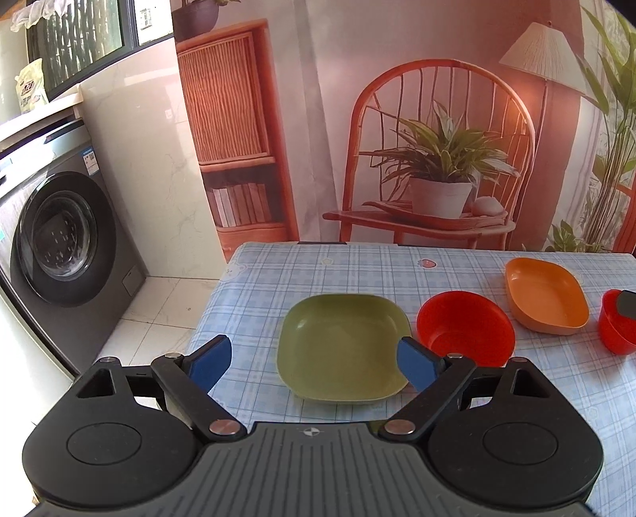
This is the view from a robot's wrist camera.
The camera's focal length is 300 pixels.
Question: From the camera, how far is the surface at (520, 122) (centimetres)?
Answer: 43.4 centimetres.

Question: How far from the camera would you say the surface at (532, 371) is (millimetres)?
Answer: 74 millimetres.

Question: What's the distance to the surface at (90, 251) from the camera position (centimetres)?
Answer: 94.0 centimetres.

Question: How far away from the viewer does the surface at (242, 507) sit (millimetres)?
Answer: 37 millimetres.

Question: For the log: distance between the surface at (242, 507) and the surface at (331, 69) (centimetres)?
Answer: 57.8 centimetres.

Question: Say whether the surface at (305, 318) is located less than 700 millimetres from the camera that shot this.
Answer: Yes.

